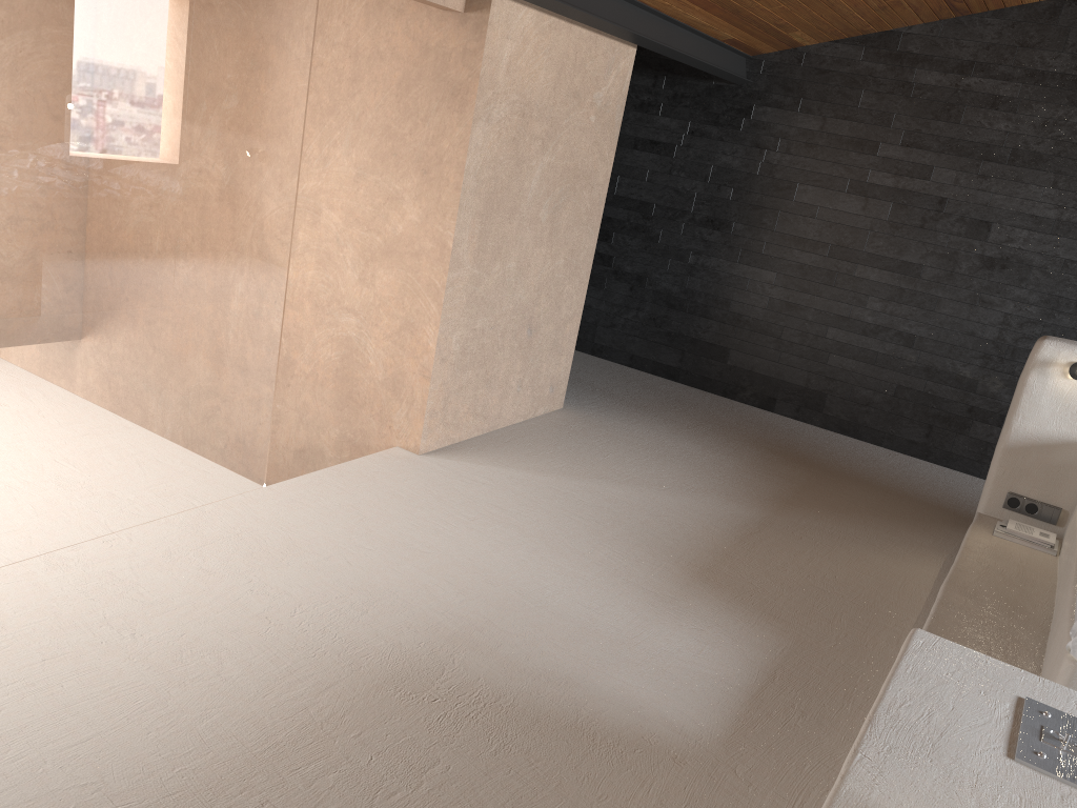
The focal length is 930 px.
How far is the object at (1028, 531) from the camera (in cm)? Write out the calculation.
Endpoints: (1007, 523), (1056, 542)
True size ≈ 24.5 cm
Size in pixels = √((1056 − 1007)² + (542 − 523)²) = 53 px
Depth = focal length × true size ÷ size in pixels = 930 × 24.5 ÷ 53 = 429.9 cm
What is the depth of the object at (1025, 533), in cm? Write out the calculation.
Endpoints: (1005, 523), (1055, 542)
True size ≈ 25.1 cm
Size in pixels = √((1055 − 1005)² + (542 − 523)²) = 53 px
Depth = focal length × true size ÷ size in pixels = 930 × 25.1 ÷ 53 = 440.4 cm
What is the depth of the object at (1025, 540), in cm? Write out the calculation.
Endpoints: (994, 527), (1059, 549)
True size ≈ 31.8 cm
Size in pixels = √((1059 − 994)² + (549 − 527)²) = 69 px
Depth = focal length × true size ÷ size in pixels = 930 × 31.8 ÷ 69 = 428.6 cm
